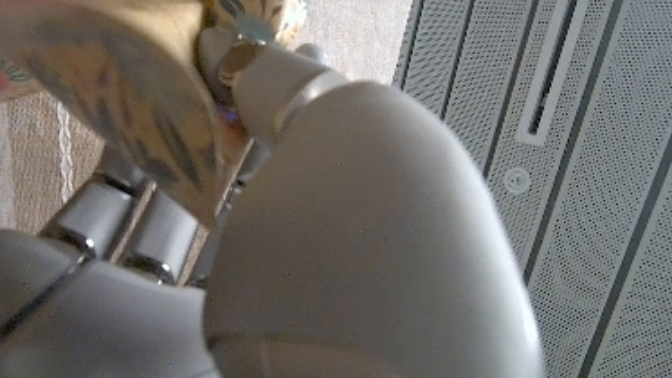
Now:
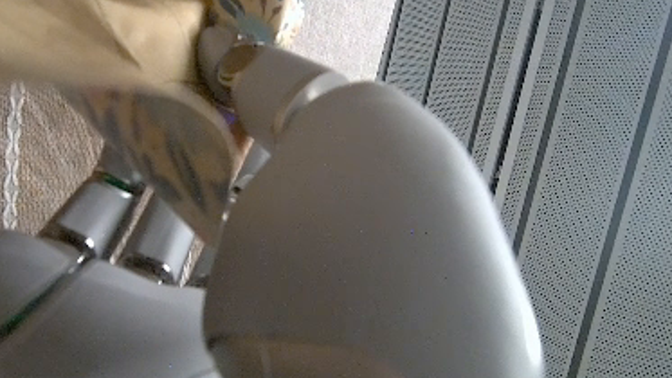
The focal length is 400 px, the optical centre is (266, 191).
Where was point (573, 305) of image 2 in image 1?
[617, 236]
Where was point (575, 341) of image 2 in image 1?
[617, 271]
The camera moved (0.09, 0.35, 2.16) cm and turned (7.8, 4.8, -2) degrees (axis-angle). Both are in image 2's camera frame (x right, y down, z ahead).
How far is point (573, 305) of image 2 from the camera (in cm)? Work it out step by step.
In image 1: (617, 236)
Lens distortion: small, but non-square pixels can throw off triangulation
Depth by eye ≈ 100.9 cm
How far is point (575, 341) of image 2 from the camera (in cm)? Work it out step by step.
In image 1: (617, 271)
Lens distortion: small, but non-square pixels can throw off triangulation
Depth by eye ≈ 99.7 cm
